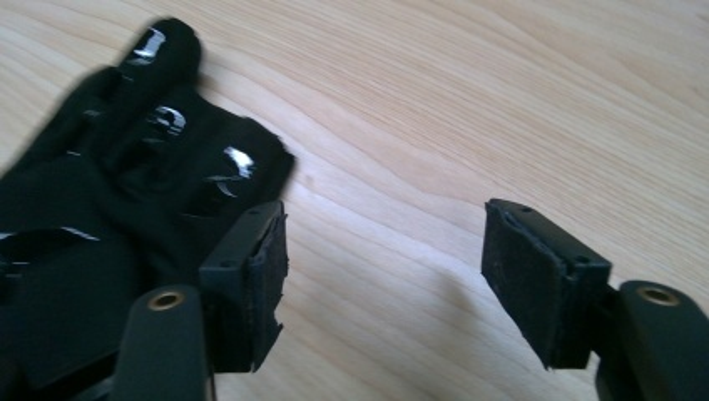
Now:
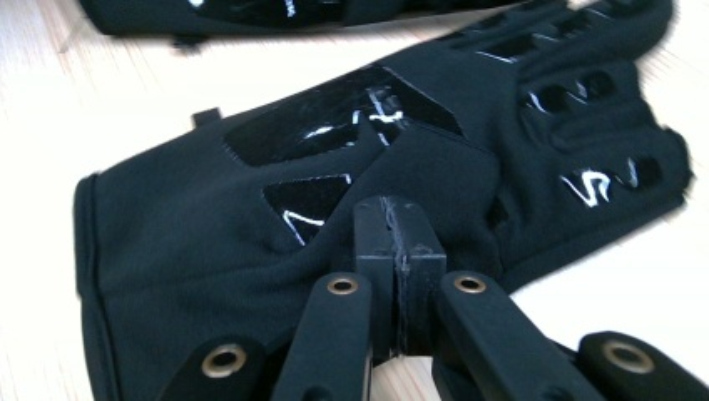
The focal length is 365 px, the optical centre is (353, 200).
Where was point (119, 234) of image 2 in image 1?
out of view
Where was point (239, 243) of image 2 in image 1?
out of view
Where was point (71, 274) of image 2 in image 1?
out of view
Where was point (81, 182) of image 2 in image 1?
out of view
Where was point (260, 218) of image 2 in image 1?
out of view
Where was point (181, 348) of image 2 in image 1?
out of view
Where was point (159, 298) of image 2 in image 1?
out of view
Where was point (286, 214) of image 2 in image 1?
out of view
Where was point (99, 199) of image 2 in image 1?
out of view
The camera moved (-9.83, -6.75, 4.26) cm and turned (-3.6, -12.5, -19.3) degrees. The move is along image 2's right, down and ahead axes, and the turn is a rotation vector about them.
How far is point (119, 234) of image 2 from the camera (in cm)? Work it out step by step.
In image 1: out of view, so can't triangulate
Estimated depth ≈ 11.1 cm
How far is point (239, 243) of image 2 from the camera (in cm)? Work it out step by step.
In image 1: out of view, so can't triangulate
Estimated depth ≈ 10.8 cm
